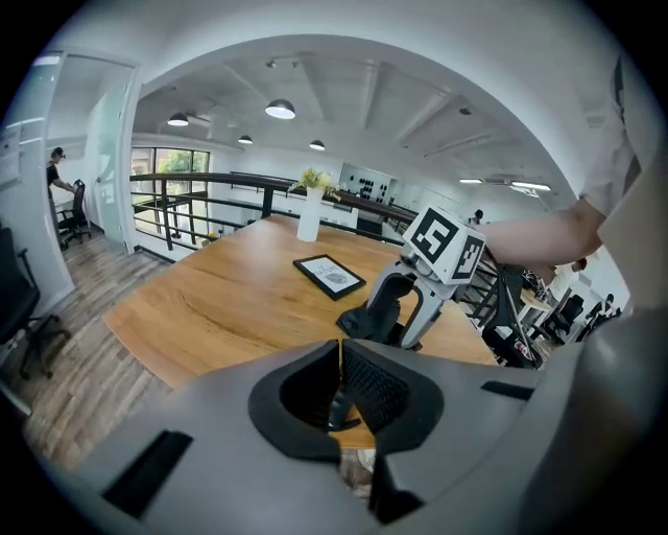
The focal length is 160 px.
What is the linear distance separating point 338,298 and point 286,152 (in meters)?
7.668

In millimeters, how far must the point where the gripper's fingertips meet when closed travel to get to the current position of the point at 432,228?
167

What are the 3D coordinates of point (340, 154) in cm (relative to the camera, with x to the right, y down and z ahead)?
(26.2, -461.6, 578.0)

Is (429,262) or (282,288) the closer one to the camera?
(429,262)

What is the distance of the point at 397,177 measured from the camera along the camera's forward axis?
609.5 cm

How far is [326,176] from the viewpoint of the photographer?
58.8 cm

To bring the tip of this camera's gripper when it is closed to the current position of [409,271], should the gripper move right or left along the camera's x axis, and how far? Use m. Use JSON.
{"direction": "right", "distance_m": 0.108}

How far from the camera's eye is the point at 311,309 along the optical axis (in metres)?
0.360

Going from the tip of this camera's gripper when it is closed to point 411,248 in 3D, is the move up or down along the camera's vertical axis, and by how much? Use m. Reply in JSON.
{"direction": "up", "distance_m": 0.076}

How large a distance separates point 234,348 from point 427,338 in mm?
447

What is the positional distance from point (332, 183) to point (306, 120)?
6803mm

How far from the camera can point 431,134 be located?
12.013 ft

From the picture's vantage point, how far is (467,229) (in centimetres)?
14.4

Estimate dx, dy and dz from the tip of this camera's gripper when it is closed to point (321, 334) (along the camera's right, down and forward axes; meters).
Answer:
(-0.034, 0.091, 0.196)

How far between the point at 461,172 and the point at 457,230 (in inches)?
317.66

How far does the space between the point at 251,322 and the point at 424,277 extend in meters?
0.322

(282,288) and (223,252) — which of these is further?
(223,252)

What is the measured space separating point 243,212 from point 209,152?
11.207 feet

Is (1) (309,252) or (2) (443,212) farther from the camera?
(1) (309,252)

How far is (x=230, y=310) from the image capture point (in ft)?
0.953

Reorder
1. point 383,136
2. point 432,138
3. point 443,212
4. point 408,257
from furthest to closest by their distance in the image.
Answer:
point 383,136 > point 432,138 > point 408,257 > point 443,212

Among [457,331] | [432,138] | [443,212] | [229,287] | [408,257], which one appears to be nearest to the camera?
[443,212]

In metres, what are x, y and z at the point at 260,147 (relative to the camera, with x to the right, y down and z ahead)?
(-3.294, -5.197, 5.670)

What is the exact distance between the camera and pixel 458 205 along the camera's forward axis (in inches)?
243.50

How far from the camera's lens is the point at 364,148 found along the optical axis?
5585 mm

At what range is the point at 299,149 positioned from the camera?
5836mm

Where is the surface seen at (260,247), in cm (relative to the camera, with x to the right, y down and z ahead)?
(-27.7, -6.5, 55.3)
